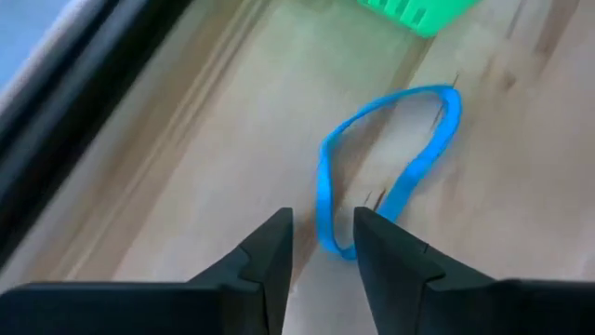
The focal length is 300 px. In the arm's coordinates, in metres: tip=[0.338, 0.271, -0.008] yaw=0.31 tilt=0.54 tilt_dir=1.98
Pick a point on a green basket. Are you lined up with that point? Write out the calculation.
Green basket: pixel (426, 15)
Going straight down, the gripper lands at: (327, 222)
Error right in the picture ≈ 0.034 m
Error up in the picture ≈ 0.070 m
Picture right, in the arm's axes = (cos(yaw), sin(yaw)) = (cos(0.31), sin(0.31)) = (0.952, 0.305)
Picture up, in the arm's axes = (-sin(yaw), cos(yaw)) = (-0.305, 0.952)
Move = error right · picture right + error up · picture up = 0.034 · (0.952, 0.305) + 0.070 · (-0.305, 0.952) = (0.011, 0.077) m
Target = tip + move = (0.338, 0.271) + (0.011, 0.077) = (0.349, 0.348) m
Distance to move = √(0.011² + 0.077²) = 0.078 m
Lined up (within 0.02 m)? 0.078 ≥ 0.02, so no
